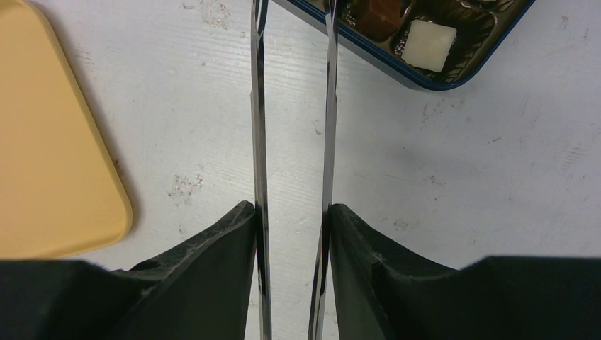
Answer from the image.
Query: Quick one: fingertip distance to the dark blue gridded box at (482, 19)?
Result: Looks like 5.7 in.
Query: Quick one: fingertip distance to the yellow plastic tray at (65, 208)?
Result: Looks like 10.5 in.
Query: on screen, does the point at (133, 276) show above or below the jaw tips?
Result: The point at (133, 276) appears below the jaw tips in the 2D image.
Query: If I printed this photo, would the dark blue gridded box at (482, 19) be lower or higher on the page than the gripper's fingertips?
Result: The dark blue gridded box at (482, 19) is higher in the photo.
